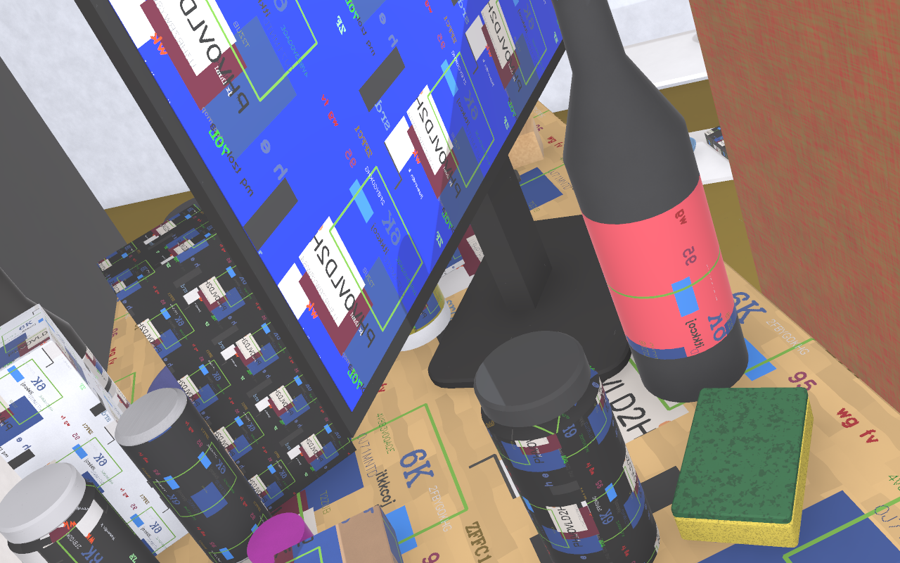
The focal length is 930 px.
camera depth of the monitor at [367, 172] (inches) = 21.6
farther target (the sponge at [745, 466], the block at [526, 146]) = block
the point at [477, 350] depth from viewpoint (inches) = 29.6
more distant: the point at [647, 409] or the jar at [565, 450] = point at [647, 409]
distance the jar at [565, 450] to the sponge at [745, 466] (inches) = 5.2
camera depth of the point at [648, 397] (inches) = 25.5
